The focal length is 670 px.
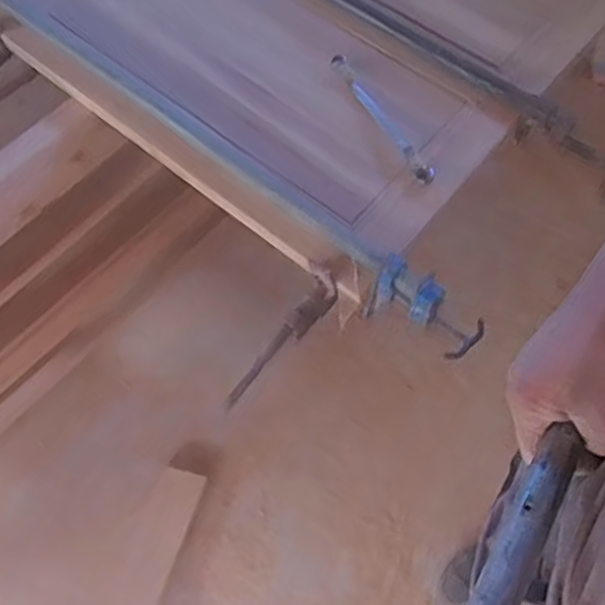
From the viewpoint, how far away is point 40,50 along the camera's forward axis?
1.055 m

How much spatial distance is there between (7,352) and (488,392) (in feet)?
3.298

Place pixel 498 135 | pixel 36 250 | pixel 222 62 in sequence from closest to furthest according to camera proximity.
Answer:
pixel 498 135 < pixel 222 62 < pixel 36 250

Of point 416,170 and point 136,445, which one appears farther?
point 136,445

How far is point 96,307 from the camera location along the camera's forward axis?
1.460 metres

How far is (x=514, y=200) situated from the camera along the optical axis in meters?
1.532

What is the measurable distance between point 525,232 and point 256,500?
85.7cm

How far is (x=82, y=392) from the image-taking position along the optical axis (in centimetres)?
148.4

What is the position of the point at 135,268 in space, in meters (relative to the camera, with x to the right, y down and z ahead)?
(-0.358, -0.074, 1.455)

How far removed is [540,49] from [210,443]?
3.269ft

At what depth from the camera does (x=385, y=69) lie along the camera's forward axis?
3.237ft

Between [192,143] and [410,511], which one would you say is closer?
[192,143]

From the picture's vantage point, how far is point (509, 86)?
0.926 meters

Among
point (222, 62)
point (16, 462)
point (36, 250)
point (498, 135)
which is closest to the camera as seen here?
point (498, 135)

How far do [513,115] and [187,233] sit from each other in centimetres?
77.3

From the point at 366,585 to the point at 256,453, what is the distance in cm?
34.3

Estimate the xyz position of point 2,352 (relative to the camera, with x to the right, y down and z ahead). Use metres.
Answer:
(-0.597, 0.098, 1.372)

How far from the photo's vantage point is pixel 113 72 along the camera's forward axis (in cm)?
102.1

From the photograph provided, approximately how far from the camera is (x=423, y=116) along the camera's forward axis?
0.935 metres

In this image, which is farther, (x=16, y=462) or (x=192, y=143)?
(x=16, y=462)

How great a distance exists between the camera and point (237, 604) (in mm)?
1341

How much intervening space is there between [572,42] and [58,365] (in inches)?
46.35

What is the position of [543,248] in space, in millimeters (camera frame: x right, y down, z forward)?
(568, -128, 1543)
